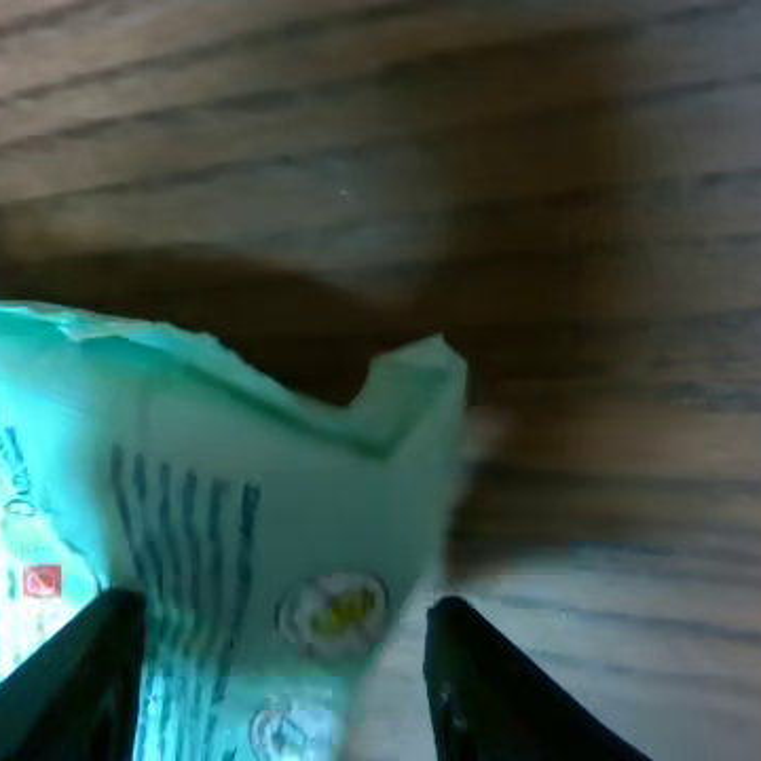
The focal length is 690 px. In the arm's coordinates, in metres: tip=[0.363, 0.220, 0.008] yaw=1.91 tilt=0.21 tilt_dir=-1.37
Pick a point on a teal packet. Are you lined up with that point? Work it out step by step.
Teal packet: pixel (174, 516)
Spot straight below the gripper: (311, 563)
Error right in the picture ≈ -0.015 m
Error up in the picture ≈ 0.019 m
Picture right, in the arm's axes = (cos(yaw), sin(yaw)) = (cos(1.91), sin(1.91)) = (-0.333, 0.943)
Picture up, in the arm's axes = (-sin(yaw), cos(yaw)) = (-0.943, -0.333)
Move = error right × picture right + error up × picture up = -0.015 × (-0.333, 0.943) + 0.019 × (-0.943, -0.333) = (-0.013, -0.020) m
Goal = tip + move = (0.363, 0.220) + (-0.013, -0.020) = (0.350, 0.200) m
Length of the move = √((-0.013)² + (-0.020)²) = 0.024 m
Lined up (within 0.02 m)? 0.024 ≥ 0.02, so no
